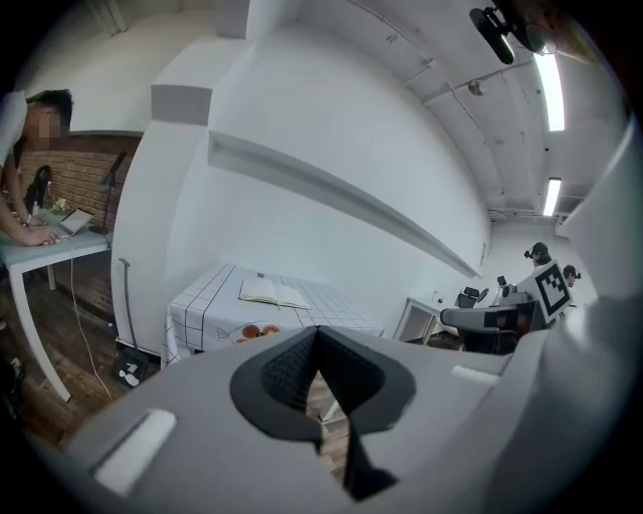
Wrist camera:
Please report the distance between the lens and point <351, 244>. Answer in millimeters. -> Looks like 1216 mm.
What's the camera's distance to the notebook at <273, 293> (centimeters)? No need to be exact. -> The camera is 63 cm from the notebook at <273, 293>.
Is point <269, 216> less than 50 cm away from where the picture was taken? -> no
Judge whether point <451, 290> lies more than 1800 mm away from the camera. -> yes
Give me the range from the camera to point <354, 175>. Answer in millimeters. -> Estimated at 962 mm.
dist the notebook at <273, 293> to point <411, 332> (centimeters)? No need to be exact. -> ~222 cm
